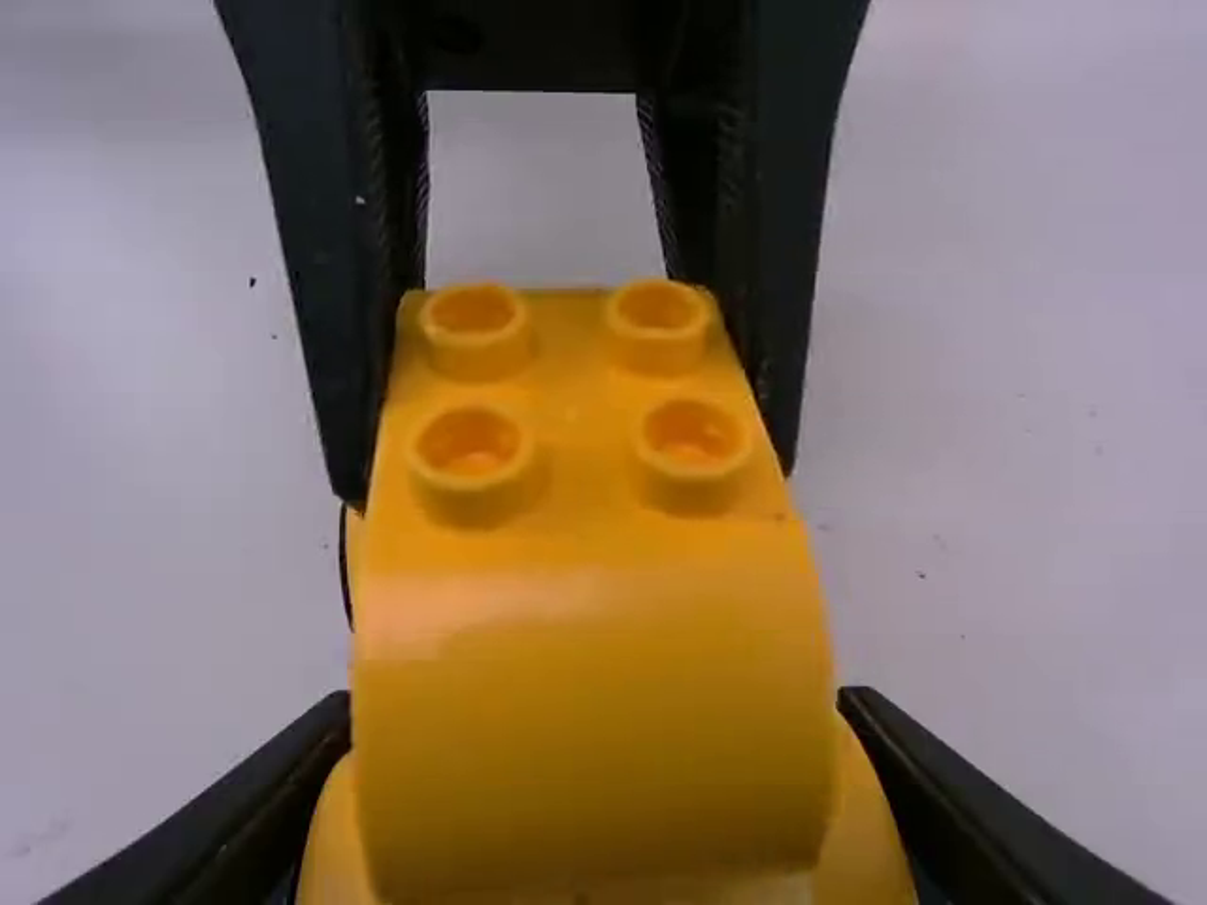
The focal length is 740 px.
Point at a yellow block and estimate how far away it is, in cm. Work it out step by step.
Position in the image: (593, 689)
Edges: (353, 599), (812, 566)
Size in pixels = √((812 − 353)² + (599 − 566)²) = 460 px
Actual size ≈ 3.4 cm
Depth = focal length × actual size / size in pixels = 740 × 3.4 / 460 = 5.5 cm
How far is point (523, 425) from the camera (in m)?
0.061
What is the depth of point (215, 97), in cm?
25.5
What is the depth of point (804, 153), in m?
0.065
